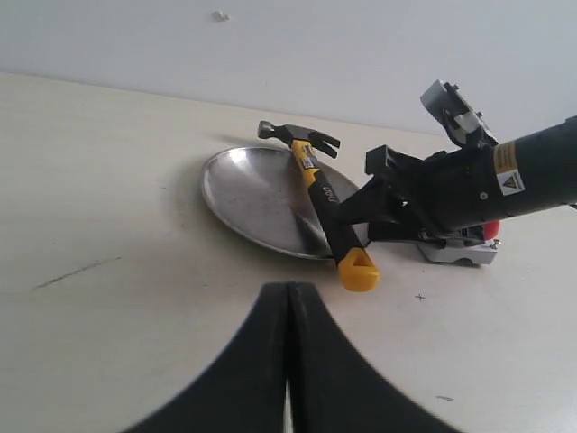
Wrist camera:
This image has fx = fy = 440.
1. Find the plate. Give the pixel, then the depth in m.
[244, 189], 0.501 m
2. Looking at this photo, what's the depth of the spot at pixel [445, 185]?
Around 0.342 m.
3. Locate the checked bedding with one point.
The camera can't see the checked bedding from here.
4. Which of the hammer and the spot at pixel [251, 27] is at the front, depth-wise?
The hammer is the nearer one.
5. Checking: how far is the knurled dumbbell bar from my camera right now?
I can't see the knurled dumbbell bar here.
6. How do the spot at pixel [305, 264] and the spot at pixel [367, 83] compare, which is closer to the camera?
It looks like the spot at pixel [305, 264] is nearer.
